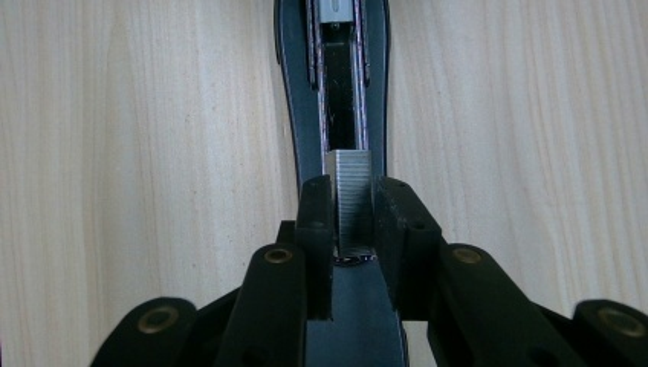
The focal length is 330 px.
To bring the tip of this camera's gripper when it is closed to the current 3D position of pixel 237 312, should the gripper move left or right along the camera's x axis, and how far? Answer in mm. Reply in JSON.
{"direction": "left", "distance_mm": 23}

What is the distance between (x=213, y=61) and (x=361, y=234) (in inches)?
4.62

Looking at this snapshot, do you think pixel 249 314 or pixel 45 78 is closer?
pixel 249 314

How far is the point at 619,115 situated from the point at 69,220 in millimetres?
274

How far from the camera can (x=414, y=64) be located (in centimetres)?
16.3

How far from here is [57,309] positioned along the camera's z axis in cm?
16.0

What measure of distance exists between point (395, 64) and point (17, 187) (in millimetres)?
196

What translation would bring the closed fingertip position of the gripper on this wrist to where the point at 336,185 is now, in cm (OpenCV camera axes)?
(-0.5, -0.6, -0.8)

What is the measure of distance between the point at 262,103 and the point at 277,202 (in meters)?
0.049

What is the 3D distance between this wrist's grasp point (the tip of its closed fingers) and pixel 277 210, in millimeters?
58

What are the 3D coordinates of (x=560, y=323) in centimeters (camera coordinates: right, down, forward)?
(4.4, 2.6, 6.1)

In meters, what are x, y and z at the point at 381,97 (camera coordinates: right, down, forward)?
(0.026, -0.038, 0.147)

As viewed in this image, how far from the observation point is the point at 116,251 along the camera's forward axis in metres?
0.161

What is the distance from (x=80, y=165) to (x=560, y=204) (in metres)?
0.236

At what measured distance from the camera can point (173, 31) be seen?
165 millimetres

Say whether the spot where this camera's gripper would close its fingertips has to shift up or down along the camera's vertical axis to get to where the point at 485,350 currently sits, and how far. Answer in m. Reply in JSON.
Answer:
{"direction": "down", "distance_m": 0.018}

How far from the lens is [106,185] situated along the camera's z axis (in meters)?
0.163

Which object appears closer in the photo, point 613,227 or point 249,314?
point 249,314

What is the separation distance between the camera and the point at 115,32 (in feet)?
0.543

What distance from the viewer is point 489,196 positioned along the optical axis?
16.0 cm

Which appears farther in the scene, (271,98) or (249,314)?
(271,98)

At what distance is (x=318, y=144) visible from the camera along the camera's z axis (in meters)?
0.144

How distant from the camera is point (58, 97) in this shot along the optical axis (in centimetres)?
16.5

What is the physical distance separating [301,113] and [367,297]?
8.5cm

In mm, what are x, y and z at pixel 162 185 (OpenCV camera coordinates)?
(-79, 1, 162)
